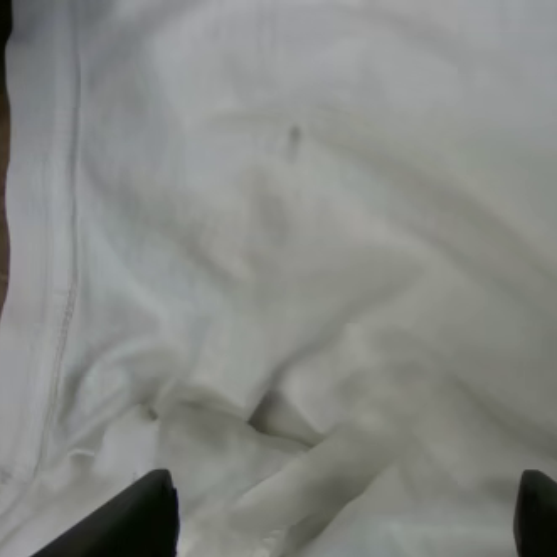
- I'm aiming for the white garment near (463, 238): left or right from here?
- right
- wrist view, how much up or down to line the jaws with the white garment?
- 0.018 meters up
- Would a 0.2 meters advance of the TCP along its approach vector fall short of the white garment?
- no
